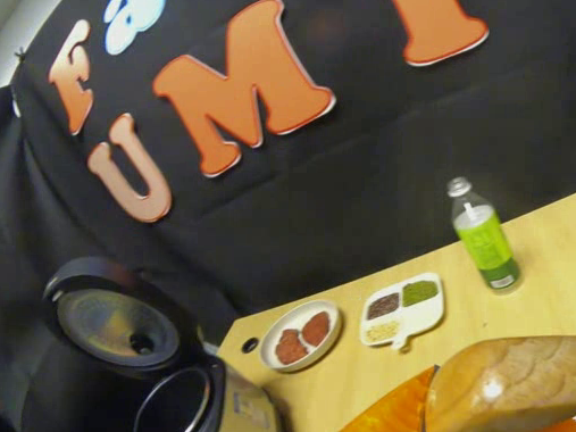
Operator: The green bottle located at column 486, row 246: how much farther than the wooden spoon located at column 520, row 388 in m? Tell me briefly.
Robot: It's 0.380 m farther away.
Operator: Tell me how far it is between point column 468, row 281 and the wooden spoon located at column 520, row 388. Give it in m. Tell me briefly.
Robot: Best guess: 0.563 m.
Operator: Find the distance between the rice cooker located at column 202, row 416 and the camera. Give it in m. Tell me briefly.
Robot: I'd estimate 0.409 m.
